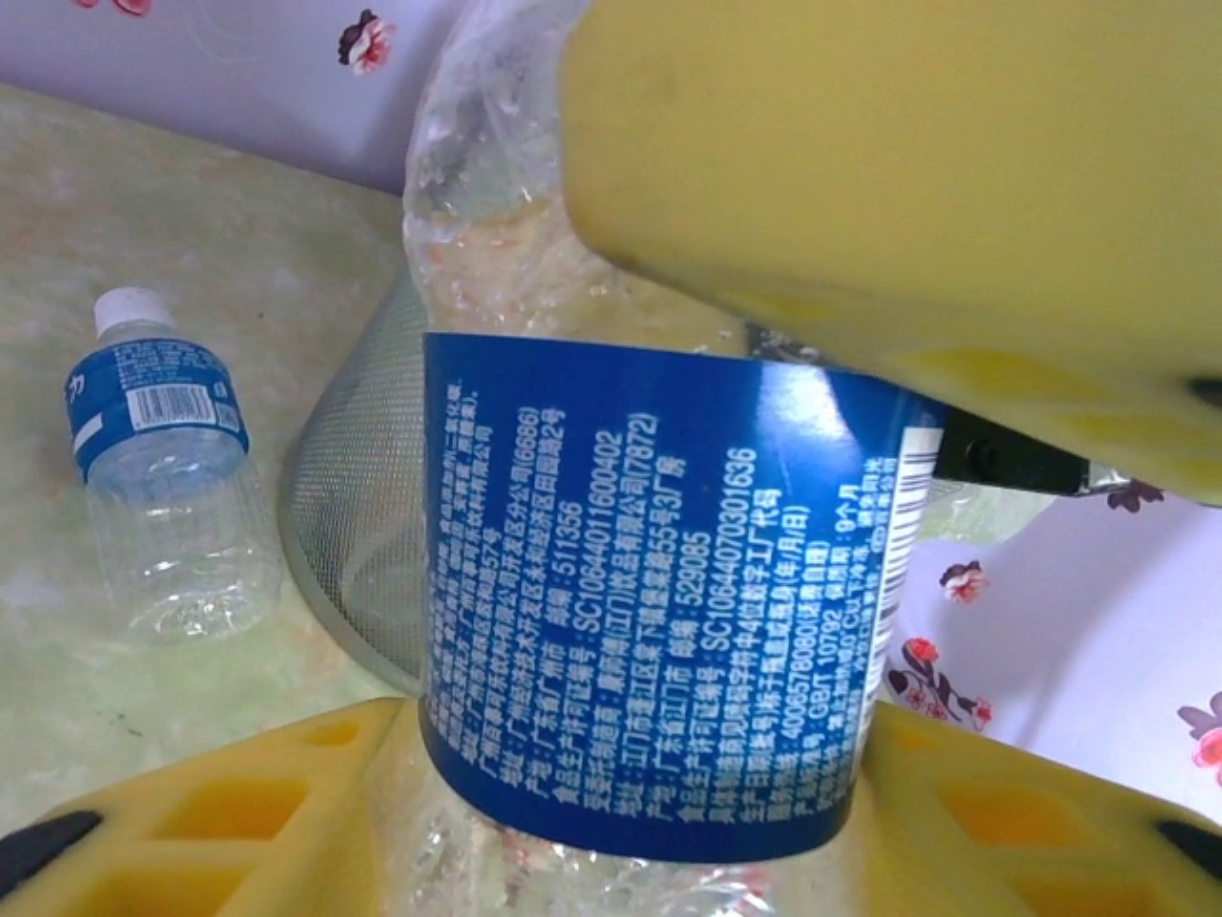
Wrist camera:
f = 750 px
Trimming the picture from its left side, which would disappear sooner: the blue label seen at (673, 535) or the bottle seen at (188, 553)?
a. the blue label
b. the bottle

b.

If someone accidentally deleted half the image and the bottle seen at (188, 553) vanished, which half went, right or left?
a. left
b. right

a.

